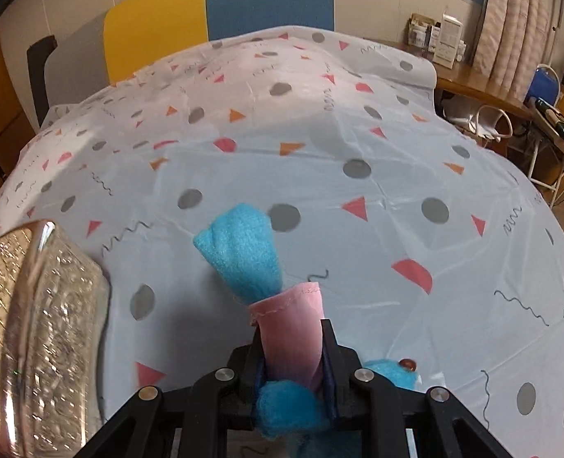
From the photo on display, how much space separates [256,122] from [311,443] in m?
0.338

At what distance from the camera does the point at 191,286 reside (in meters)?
0.193

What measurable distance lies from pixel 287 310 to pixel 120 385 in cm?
16.7

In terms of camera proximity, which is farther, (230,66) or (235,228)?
(230,66)

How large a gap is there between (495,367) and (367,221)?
0.180m

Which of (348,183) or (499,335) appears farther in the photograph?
(348,183)

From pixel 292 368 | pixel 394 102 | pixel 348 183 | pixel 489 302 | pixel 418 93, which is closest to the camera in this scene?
pixel 292 368

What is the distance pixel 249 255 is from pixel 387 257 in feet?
0.467

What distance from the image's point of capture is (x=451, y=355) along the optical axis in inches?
5.62

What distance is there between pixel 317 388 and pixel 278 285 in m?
0.046

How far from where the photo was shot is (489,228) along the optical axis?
0.213 metres

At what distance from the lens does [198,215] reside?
23.8 cm

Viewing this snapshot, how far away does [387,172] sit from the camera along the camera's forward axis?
261mm

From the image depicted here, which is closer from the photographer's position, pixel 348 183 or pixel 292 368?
pixel 292 368

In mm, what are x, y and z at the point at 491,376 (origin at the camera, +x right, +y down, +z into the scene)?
(171, 114, 124)

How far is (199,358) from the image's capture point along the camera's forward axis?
0.515 feet

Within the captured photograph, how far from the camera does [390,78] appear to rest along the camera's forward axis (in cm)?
48.1

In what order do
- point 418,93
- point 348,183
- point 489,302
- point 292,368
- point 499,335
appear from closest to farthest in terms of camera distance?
1. point 292,368
2. point 499,335
3. point 489,302
4. point 348,183
5. point 418,93

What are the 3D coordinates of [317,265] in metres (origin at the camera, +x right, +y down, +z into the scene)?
(0.029, 0.029, 0.200)

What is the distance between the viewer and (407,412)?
56mm

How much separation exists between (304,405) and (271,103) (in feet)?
1.127

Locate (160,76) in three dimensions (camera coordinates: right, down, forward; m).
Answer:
(-0.344, -0.446, 0.564)

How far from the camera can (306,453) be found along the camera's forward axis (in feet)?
0.234
